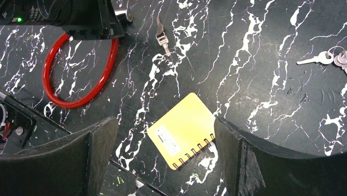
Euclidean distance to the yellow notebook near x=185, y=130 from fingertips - 5.5in
